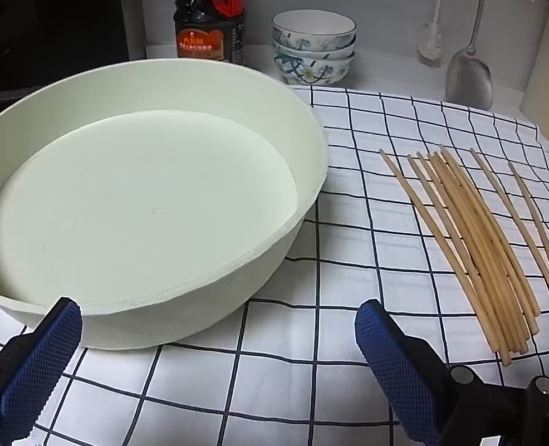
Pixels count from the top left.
What's the z-distance of the large empty cream basin at (130,190) from the camera, in centimetres? Roughly is fine. Use a full sentence.
From the lens, the large empty cream basin at (130,190) is about 25 centimetres away.
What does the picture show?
A robot gripper's view of a table with a checked cloth, holding a big pale round container and a group of thin wooden sticks, with bowls and a bottle behind.
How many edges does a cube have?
Twelve edges
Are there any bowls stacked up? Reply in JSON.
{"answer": "yes"}
the depth at the point at (323,48), in centimetres? Roughly is fine. Use a full sentence.
Relative to the camera, the point at (323,48) sits at a depth of 39 centimetres.
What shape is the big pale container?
Round, with raised sides
In the actual world, the large empty cream basin at (130,190) is how far from the point at (290,111), in centimetres? Roughly is fine. Use a full sentence.
In the real scene, the large empty cream basin at (130,190) and the point at (290,111) are separated by 14 centimetres, point to point.
